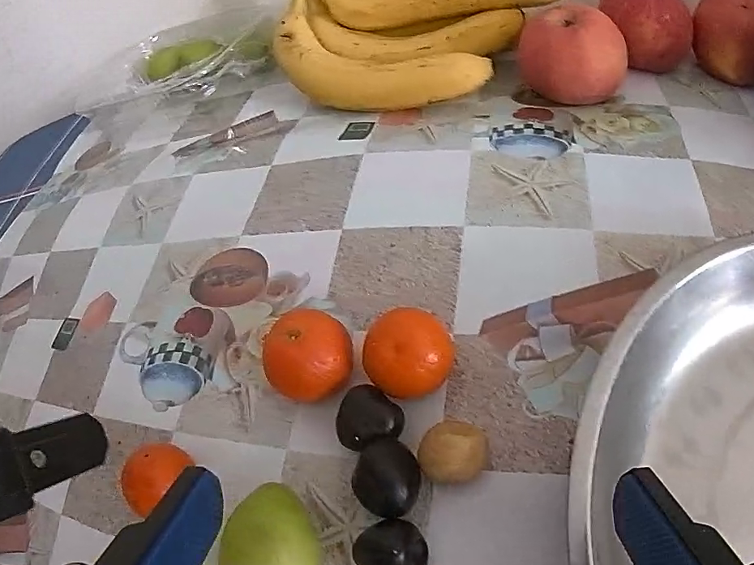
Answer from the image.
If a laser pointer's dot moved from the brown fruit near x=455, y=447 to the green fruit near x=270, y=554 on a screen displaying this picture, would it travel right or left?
Left.
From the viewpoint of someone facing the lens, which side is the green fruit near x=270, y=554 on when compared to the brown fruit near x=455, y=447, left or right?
Right.
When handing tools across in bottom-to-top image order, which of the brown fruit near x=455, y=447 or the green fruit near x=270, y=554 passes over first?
The green fruit.
